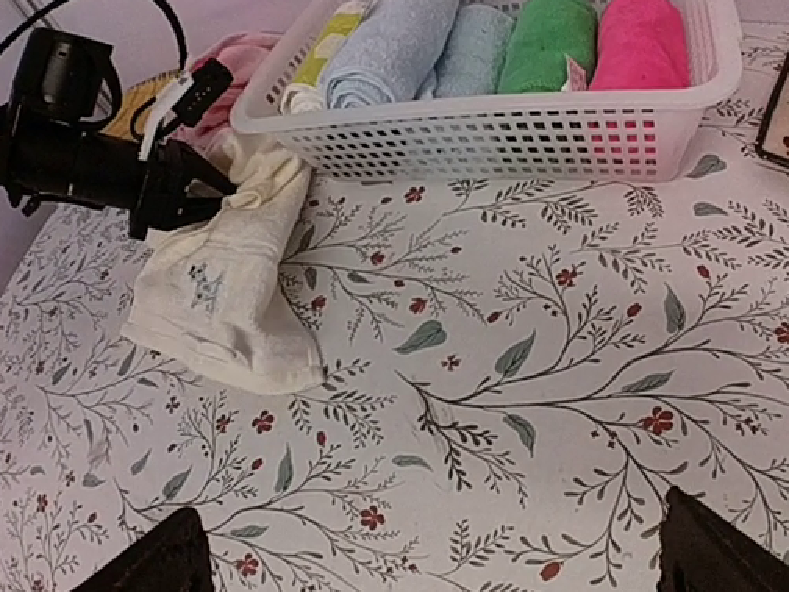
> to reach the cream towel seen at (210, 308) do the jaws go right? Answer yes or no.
no
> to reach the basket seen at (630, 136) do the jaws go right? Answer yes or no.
yes
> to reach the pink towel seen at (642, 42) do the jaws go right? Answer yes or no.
yes
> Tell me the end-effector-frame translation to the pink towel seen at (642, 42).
14 centimeters to the right, 9 centimeters up and 28 centimeters forward
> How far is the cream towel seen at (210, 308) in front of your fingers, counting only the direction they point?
26 centimeters
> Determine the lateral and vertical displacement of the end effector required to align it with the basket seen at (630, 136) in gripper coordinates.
12 centimeters to the right and 3 centimeters up
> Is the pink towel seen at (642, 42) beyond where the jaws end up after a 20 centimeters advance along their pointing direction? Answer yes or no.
yes
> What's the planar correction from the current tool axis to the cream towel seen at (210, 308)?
16 centimeters to the left and 9 centimeters down
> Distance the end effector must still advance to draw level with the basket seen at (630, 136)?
23 centimeters
